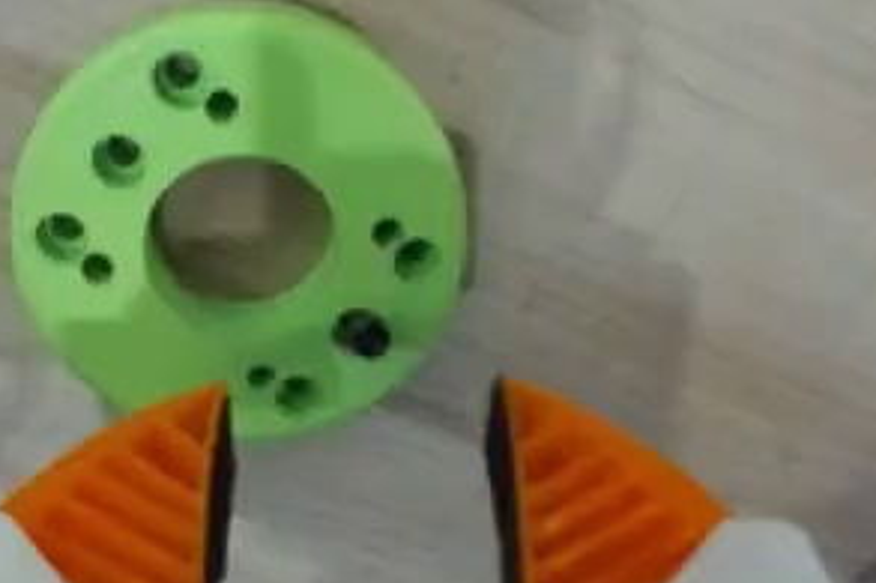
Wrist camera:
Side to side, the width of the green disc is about 3.4 inches.
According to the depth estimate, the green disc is 7.7 inches from the camera.
